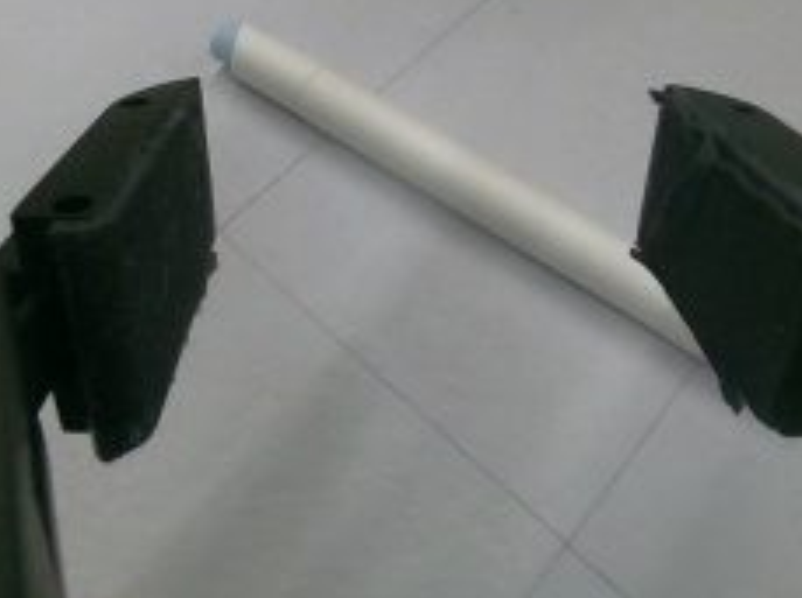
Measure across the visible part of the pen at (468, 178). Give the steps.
Real size ≈ 1.2 cm
Edge pixels: (452, 207), (480, 159)
Size in pixels = sqrt((480 - 452)^2 + (207 - 159)^2) = 56 px
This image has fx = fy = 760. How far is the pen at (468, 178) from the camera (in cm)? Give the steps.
Distance = focal length * real size / size in pixels = 760 * 1.2 / 56 = 16.3 cm
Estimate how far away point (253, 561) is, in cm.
13.1
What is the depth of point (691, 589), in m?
0.129
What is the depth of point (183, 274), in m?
0.098
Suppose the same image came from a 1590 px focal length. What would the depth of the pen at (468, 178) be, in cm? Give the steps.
Distance = focal length * real size / size in pixels = 1590 * 1.2 / 56 = 34.1 cm
